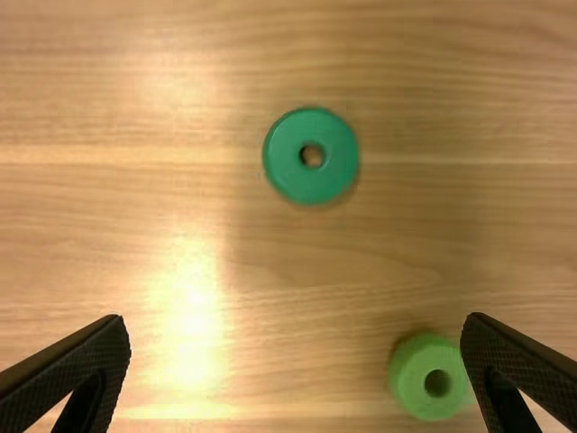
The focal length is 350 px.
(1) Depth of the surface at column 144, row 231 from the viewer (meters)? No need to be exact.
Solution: 0.22 meters.
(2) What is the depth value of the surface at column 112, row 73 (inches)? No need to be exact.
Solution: 8 inches.
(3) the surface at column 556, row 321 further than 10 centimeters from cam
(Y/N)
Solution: Y.
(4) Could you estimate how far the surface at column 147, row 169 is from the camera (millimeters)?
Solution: 216 millimeters.
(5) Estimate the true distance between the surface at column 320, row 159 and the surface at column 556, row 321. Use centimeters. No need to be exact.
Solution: 19 centimeters.
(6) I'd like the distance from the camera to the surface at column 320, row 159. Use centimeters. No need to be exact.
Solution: 22 centimeters.
